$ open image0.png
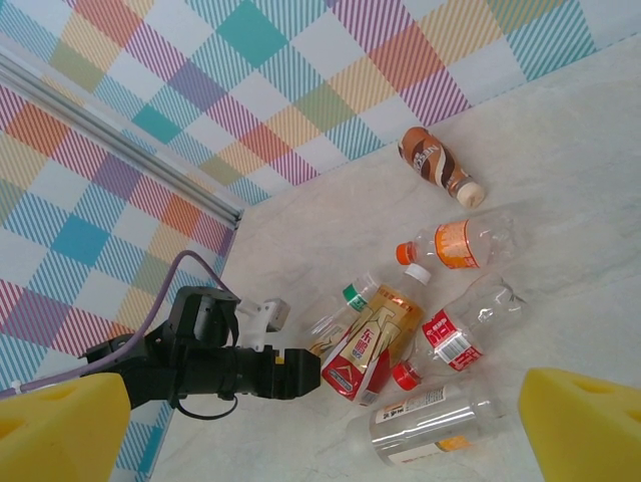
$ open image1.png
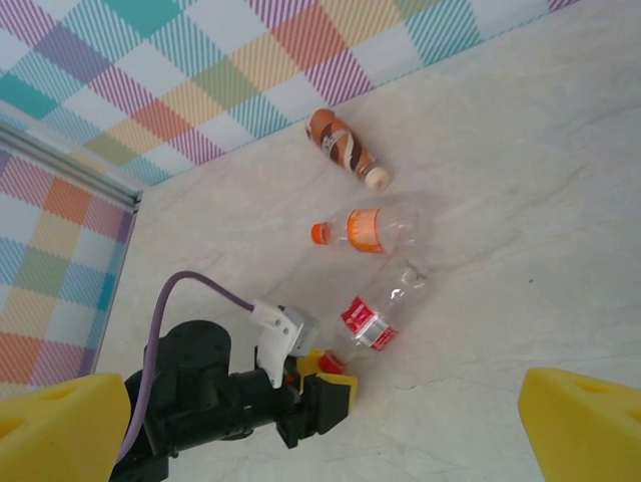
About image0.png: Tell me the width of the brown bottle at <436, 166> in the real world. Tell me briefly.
Just about 4.7 cm.
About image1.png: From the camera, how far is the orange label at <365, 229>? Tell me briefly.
The depth is 47.6 cm.
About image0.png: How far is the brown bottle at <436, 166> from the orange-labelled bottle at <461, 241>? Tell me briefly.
Close to 14.6 cm.
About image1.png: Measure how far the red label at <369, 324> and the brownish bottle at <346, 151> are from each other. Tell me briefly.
Straight line: 25.6 cm.
